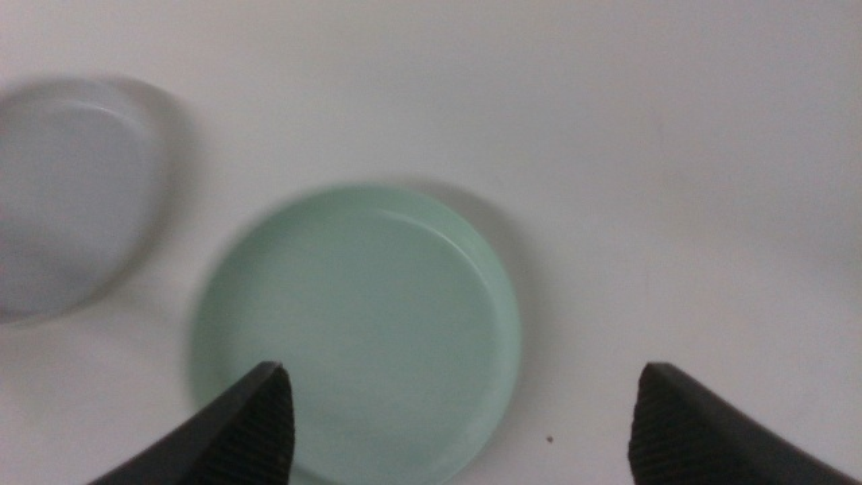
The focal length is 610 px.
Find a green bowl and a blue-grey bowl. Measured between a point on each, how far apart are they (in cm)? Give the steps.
Green bowl: at (357, 330), depth ≈ 34.9 cm
Blue-grey bowl: at (68, 190), depth ≈ 42.0 cm
Difference across the image ≈ 22.4 cm
Depth difference = 42.0 - 34.9 = 7.1 cm
Distance = sqrt(difference across the image^2 + depth difference^2) = sqrt(22.4^2 + 7.1^2) = 23.5 cm
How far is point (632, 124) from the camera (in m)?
0.38
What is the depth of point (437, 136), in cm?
39.8
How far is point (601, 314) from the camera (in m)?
0.34
